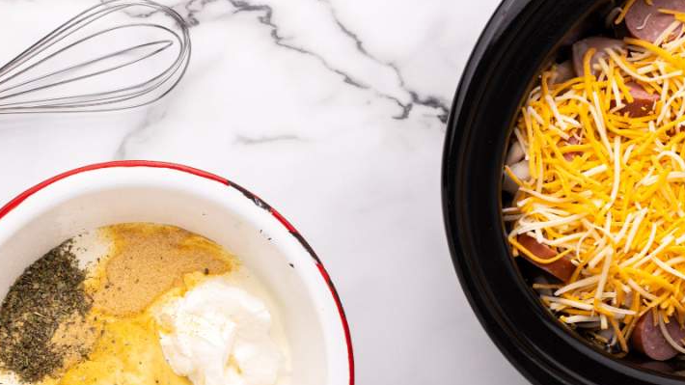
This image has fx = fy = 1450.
Figure out the length of the dried green herb at (41, 316). Round it. Say it as you would aloud.
Answer: Seven centimetres.
Does the dried green herb at (41, 316) fit in 8 centimetres of space side to side? Answer yes or no.
Answer: Yes.
The dried green herb at (41, 316) and the sour cream dollop at (219, 341): distance? Round it. Say it as you would aloud.
Answer: Nine centimetres.
